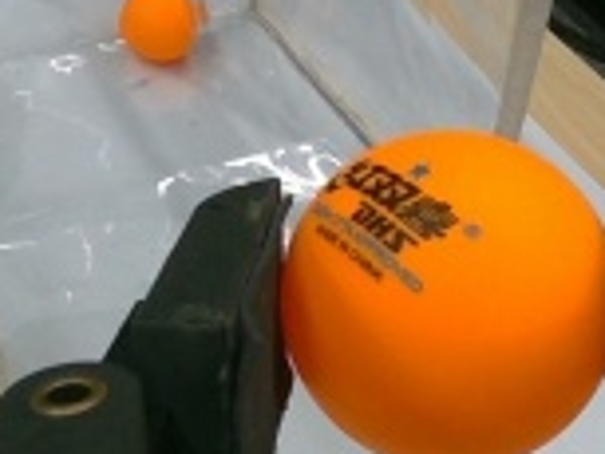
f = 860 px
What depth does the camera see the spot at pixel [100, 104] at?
around 0.419 m

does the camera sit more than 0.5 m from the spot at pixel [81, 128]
no

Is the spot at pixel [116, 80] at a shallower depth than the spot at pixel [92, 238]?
no

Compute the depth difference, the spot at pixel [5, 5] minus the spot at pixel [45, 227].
around 0.085 m

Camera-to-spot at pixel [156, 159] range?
around 0.401 m

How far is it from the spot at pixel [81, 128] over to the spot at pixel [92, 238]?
around 0.067 m

